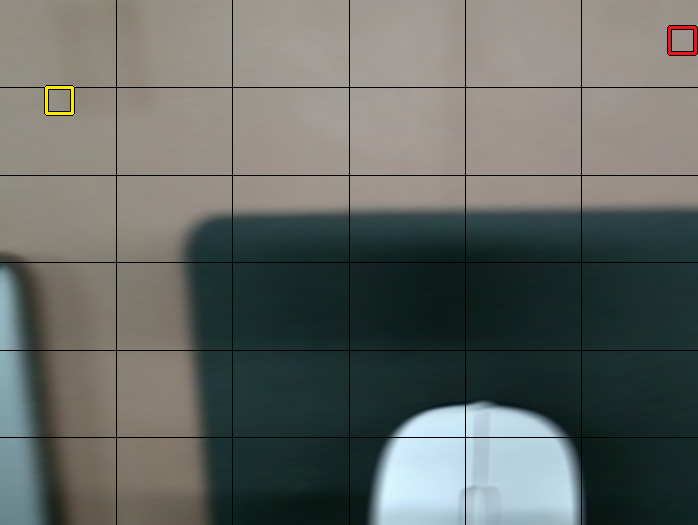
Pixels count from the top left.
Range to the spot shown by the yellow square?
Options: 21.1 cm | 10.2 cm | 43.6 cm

21.1 cm

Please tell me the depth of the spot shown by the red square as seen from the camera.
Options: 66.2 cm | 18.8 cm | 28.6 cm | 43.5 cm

18.8 cm

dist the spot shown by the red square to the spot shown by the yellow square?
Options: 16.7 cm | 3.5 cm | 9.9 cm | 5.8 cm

16.7 cm

